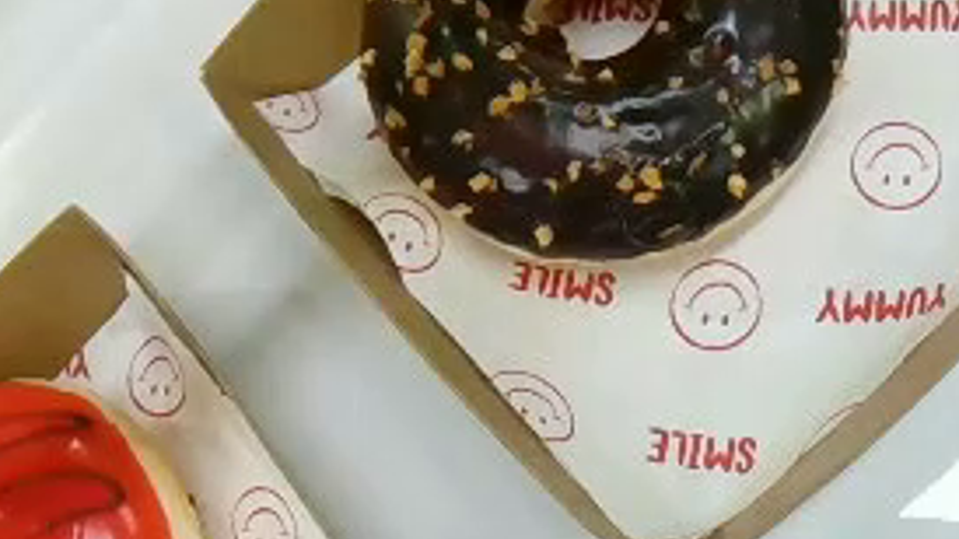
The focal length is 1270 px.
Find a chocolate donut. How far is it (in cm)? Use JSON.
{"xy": [575, 159], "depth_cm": 21.7}
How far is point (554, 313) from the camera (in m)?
0.235
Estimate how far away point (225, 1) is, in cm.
28.1
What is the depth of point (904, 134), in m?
0.231
